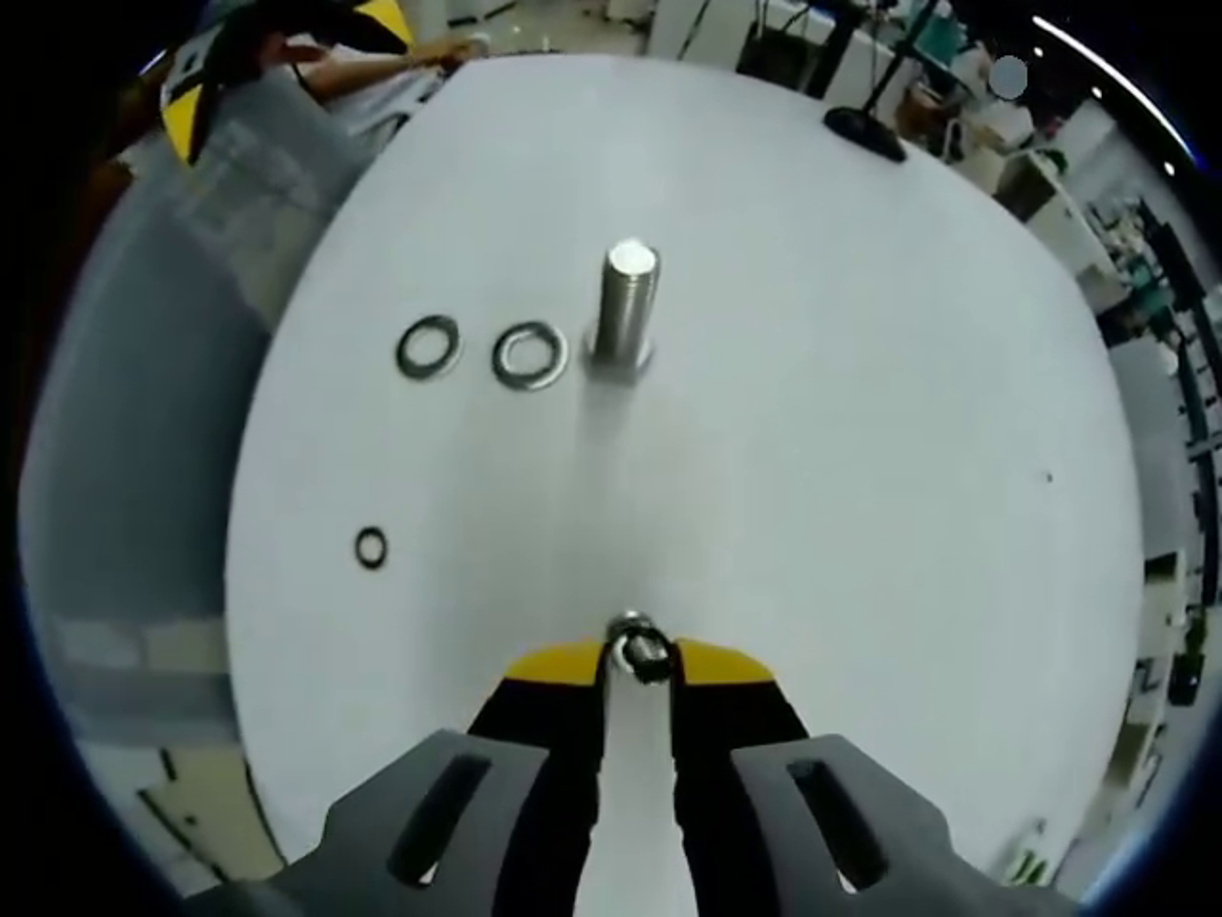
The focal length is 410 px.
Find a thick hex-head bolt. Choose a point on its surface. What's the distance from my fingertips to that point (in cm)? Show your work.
Where the fingertips would meet: pixel (638, 649), depth ≈ 12.5 cm
Thick hex-head bolt: pixel (625, 295), depth ≈ 12.4 cm
Forward = object depth − fingertip depth = 12.4 − 12.5 = -0.1 cm
Right of the fingertips ≈ -0.4 cm
Down from the fingertips ≈ -11.7 cm
Distance = √(forward² + right² + down²) = √((-0.1)² + (-0.4)² + (-11.7)²) = 11.7 cm
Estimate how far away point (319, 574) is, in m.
0.140
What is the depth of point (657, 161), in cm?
22.1
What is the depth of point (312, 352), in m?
0.166
